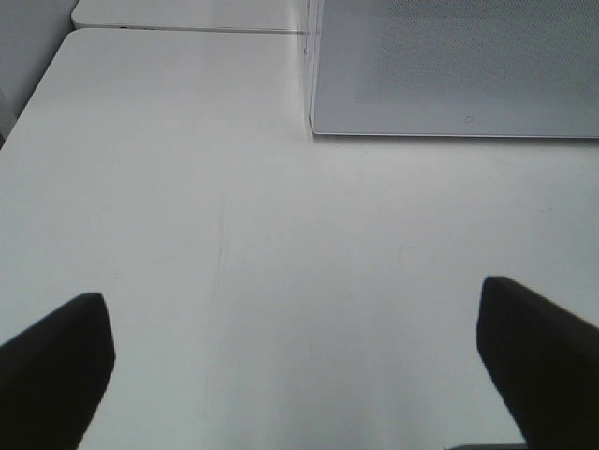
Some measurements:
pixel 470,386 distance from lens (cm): 37.2
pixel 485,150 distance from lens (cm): 55.7
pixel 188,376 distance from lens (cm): 37.3
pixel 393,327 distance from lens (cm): 40.4
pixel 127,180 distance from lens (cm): 51.6
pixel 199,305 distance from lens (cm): 41.5
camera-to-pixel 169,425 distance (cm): 34.8
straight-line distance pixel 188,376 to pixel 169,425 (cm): 3.7
